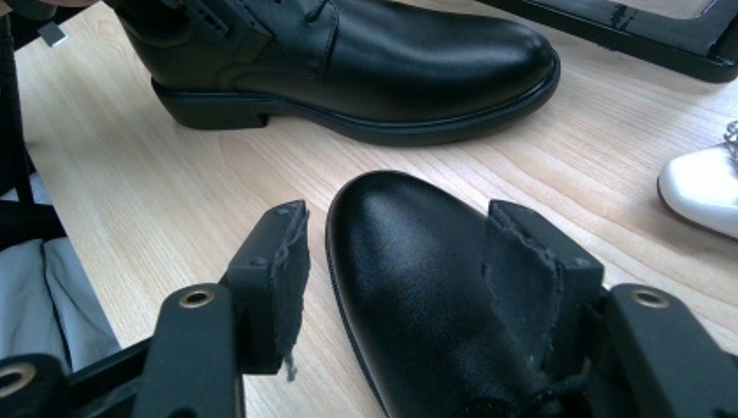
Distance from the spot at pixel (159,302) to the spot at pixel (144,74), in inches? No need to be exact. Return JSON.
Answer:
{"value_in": 9}
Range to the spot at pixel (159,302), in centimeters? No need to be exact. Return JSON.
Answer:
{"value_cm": 23}
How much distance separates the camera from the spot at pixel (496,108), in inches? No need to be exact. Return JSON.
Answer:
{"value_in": 9}
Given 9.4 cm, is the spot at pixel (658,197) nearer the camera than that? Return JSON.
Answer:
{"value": false}
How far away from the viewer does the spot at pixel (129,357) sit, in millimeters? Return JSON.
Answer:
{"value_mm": 65}
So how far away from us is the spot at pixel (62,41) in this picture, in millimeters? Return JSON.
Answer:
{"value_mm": 412}
